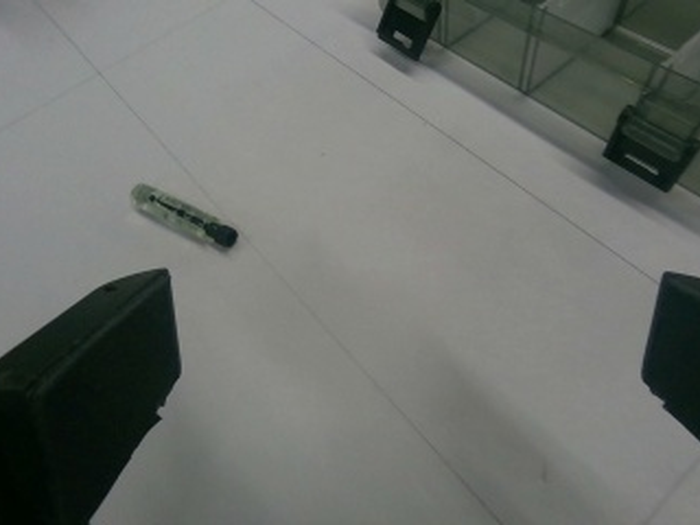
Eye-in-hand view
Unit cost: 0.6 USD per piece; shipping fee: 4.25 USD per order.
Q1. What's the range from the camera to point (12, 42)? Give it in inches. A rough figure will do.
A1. 11

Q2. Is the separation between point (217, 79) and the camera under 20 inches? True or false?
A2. True

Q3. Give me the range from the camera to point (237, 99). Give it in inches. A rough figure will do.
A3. 9

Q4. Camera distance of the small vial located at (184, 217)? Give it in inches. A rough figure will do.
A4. 8

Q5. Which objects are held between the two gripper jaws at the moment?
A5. None; the jaws are open and empty.

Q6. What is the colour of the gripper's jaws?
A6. Black

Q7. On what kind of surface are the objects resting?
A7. A flat white surface with thin lines

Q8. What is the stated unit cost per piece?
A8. 0.6 USD

